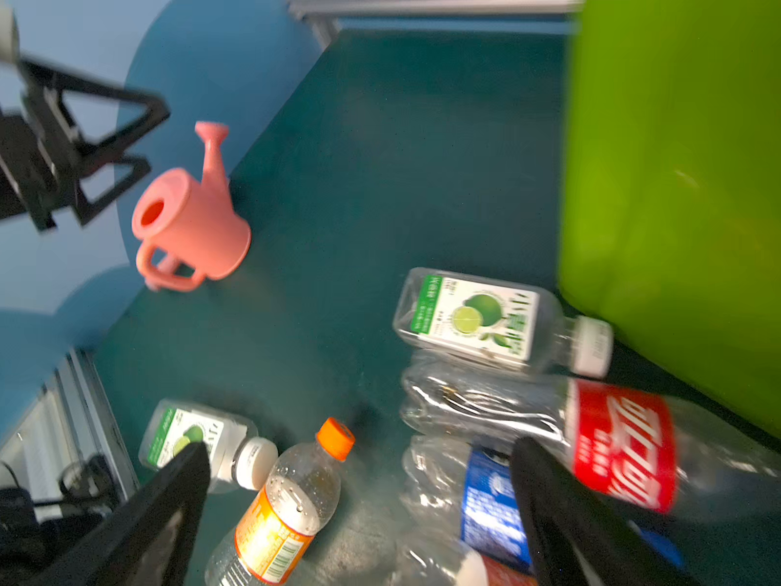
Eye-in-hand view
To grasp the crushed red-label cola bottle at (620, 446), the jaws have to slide right.
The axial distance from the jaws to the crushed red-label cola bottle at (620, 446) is 62 millimetres.
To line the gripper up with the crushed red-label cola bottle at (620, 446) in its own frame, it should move 155 millimetres right and 82 millimetres down.
